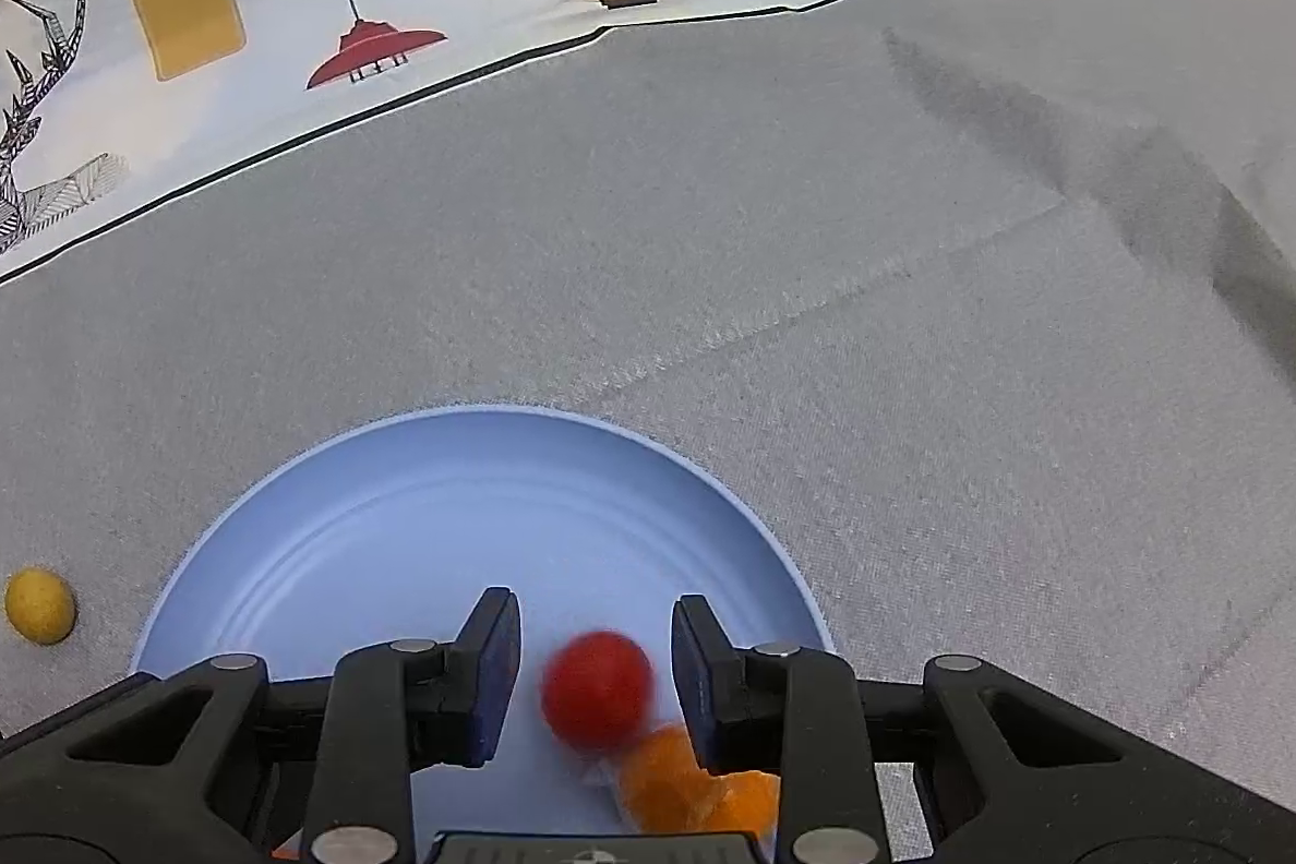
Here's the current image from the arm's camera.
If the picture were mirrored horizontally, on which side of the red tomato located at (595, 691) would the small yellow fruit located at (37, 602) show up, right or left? right
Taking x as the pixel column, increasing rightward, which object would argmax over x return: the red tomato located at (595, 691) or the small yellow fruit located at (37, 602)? the red tomato
